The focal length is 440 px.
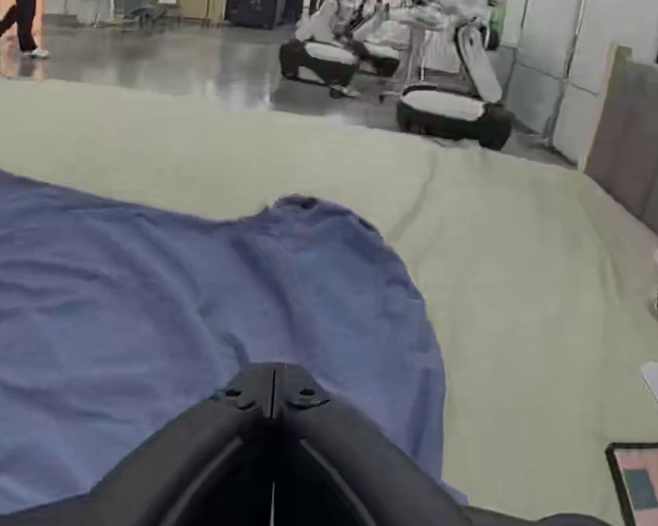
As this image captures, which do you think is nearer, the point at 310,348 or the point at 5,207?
the point at 310,348

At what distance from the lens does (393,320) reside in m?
0.434

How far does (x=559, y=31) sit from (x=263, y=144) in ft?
10.714

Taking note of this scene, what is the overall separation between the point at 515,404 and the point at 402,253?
0.843 feet

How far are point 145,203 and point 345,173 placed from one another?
0.371 m

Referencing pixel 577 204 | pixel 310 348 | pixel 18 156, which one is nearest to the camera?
pixel 310 348

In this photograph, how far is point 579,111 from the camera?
2.716m

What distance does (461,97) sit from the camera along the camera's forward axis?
243.1cm

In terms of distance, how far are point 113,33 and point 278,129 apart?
19.542 feet

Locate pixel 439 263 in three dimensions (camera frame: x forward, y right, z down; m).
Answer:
(0.571, 0.145, 0.004)

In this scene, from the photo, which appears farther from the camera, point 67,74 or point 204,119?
point 67,74

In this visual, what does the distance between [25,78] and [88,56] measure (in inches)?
135.46

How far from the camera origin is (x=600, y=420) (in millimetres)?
371

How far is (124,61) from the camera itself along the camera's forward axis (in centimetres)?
366.8

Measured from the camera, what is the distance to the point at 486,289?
0.540 m

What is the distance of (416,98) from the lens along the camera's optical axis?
244.9cm

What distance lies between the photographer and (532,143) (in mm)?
3137

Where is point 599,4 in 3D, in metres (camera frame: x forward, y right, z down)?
(2.361, 1.979, -1.683)

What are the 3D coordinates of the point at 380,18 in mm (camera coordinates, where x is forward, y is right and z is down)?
(4404, 639, -2701)

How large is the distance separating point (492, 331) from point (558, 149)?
3104 mm

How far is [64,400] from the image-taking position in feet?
0.933

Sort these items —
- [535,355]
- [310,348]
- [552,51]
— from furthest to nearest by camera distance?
[552,51], [535,355], [310,348]

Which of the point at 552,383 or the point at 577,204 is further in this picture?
the point at 577,204
